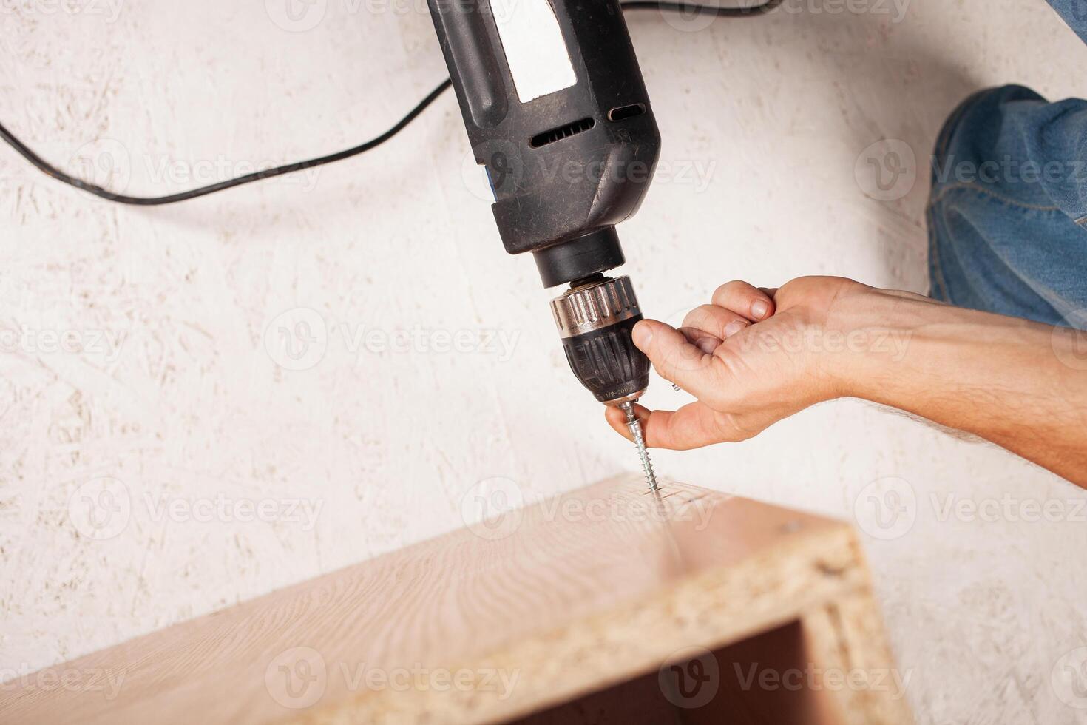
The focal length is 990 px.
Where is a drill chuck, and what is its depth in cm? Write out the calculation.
Pixel: (603, 338)
Endpoints: (586, 280), (622, 403)
Apparent size = sqrt((622 - 586)^2 + (403 - 280)^2) = 128 px
Actual size: about 5.7 cm
Distance from the camera = focal length * actual size / apparent size = 990 * 5.7 / 128 = 44.1 cm
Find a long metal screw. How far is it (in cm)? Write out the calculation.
Pixel: (639, 444)
Endpoints: (626, 402), (654, 490)
Apparent size = sqrt((654 - 626)^2 + (490 - 402)^2) = 92 px
Actual size: about 4.4 cm
Distance from the camera = focal length * actual size / apparent size = 990 * 4.4 / 92 = 47.3 cm
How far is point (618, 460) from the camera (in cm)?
58.8
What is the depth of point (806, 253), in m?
0.615
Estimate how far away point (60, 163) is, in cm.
51.8
